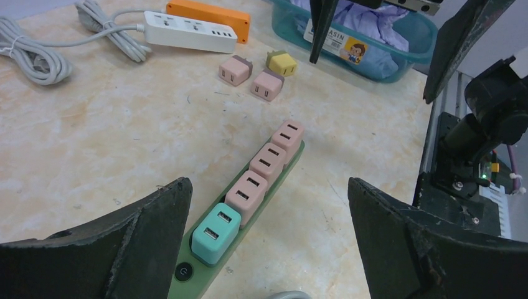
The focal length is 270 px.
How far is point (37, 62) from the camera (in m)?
0.370
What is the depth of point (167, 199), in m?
0.117
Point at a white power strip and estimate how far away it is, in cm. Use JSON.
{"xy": [171, 30], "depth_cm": 43.8}
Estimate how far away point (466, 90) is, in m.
0.400
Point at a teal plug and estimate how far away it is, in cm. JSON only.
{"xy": [215, 233], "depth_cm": 22.0}
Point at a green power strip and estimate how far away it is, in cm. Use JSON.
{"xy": [195, 274], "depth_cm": 23.9}
